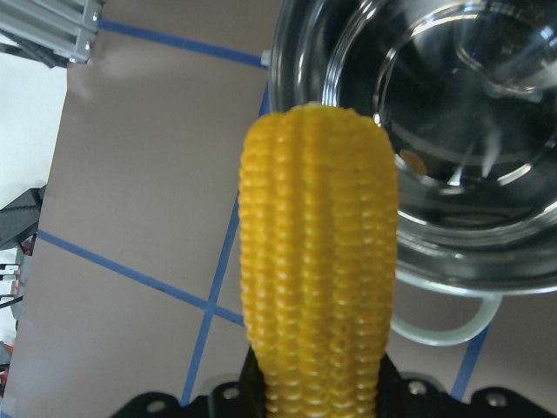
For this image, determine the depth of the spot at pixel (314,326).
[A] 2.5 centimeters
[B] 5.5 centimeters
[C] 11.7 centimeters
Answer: C
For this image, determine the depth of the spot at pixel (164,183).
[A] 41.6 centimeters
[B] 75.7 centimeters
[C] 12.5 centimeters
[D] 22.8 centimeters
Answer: A
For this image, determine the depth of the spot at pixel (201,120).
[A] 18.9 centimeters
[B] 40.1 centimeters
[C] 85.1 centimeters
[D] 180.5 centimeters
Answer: B
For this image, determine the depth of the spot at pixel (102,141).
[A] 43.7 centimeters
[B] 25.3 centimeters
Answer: A
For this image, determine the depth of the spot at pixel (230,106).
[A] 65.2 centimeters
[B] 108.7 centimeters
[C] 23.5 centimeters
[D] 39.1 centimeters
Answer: D
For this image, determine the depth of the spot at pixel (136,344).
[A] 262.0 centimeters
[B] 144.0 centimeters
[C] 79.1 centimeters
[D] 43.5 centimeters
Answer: D
